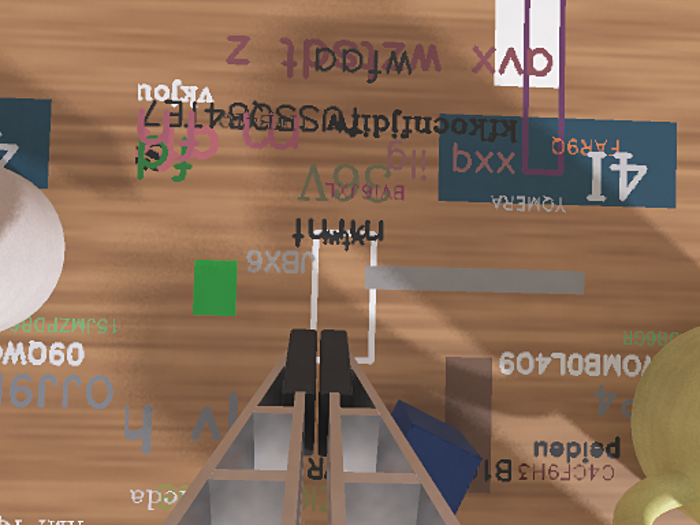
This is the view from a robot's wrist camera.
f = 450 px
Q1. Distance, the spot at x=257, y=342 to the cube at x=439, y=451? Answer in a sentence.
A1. As the crow flies, the spot at x=257, y=342 to the cube at x=439, y=451 is 2.9 inches.

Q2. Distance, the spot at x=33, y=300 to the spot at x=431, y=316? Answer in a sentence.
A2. As the crow flies, the spot at x=33, y=300 to the spot at x=431, y=316 is 5.6 inches.

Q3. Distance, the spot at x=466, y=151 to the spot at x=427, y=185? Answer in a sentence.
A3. As the crow flies, the spot at x=466, y=151 to the spot at x=427, y=185 is 0.8 inches.

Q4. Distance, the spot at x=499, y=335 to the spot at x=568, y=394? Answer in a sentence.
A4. As the crow flies, the spot at x=499, y=335 to the spot at x=568, y=394 is 1.4 inches.

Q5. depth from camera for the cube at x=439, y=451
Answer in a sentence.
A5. Measured from the camera, the cube at x=439, y=451 is 5.9 inches away.

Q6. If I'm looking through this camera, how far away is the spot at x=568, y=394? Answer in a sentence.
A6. Along the camera's viewing axis, the spot at x=568, y=394 is 7.1 inches out.

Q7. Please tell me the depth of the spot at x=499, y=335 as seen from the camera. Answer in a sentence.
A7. In this image, the depth of the spot at x=499, y=335 is roughly 7.0 inches.

